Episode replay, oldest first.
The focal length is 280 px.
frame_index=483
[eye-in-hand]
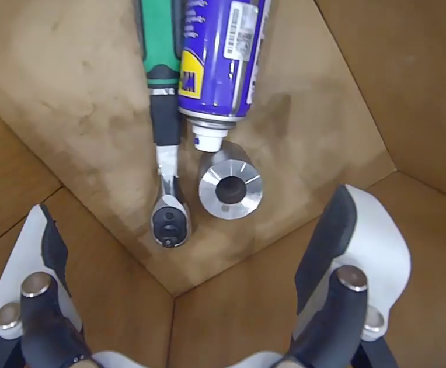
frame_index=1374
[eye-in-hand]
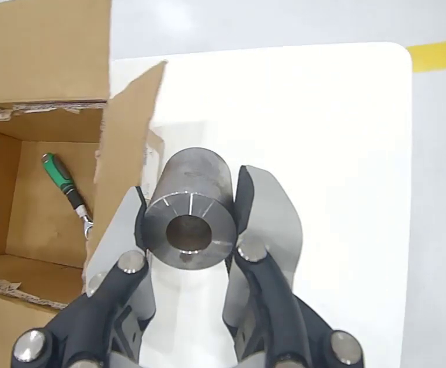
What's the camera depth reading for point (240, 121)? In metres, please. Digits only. 0.436
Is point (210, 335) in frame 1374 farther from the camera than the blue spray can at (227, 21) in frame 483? Yes.
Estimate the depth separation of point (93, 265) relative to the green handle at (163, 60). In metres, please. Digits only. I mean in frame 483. 0.034
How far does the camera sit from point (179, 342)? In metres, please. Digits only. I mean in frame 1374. 0.419
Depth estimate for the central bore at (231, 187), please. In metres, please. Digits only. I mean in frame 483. 0.187
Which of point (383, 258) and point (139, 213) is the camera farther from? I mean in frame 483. point (139, 213)
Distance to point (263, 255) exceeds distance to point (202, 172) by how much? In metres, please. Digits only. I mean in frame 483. 0.061
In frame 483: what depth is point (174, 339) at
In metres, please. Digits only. 0.228
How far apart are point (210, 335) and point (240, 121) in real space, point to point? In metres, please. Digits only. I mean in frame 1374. 0.316
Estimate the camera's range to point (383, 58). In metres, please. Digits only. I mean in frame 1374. 0.405
